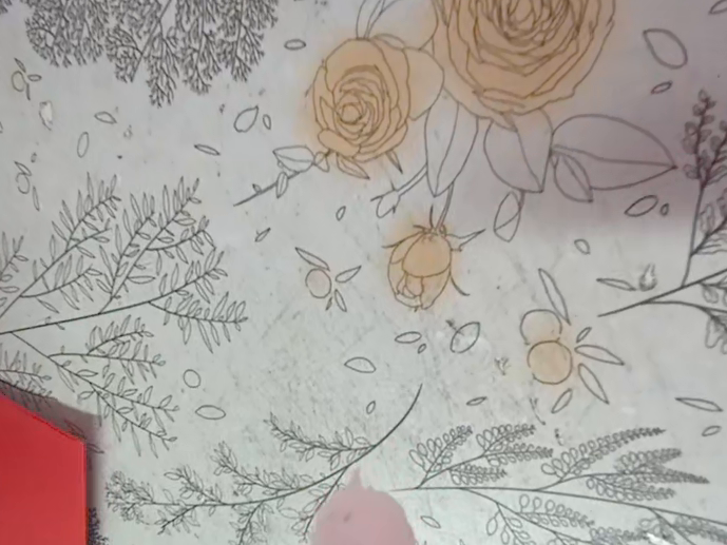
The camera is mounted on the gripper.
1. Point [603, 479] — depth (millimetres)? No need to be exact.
About 168 mm.
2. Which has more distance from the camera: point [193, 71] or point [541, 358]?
Point [193, 71].
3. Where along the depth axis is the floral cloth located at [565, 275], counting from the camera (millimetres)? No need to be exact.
About 167 mm.
